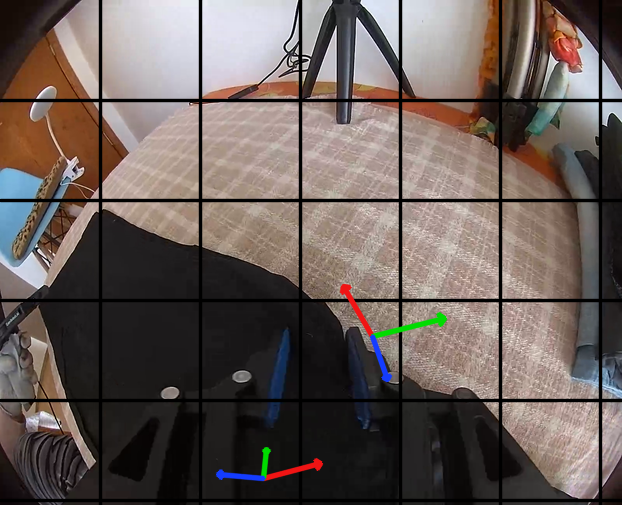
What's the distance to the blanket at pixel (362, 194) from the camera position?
17.7 centimetres, roughly.

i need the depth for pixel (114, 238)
Roughly 21.2 centimetres from the viewpoint.

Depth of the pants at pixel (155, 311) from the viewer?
That's 15.7 centimetres.

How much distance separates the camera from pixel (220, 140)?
Its depth is about 26.3 centimetres.

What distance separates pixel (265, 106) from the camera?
It's about 28.7 centimetres away.

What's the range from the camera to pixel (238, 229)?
Around 18.2 centimetres.

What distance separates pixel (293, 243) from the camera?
16.7 centimetres.

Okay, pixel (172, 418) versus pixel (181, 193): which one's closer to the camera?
Pixel (172, 418) is nearer.

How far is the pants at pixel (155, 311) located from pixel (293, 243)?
12.1 centimetres

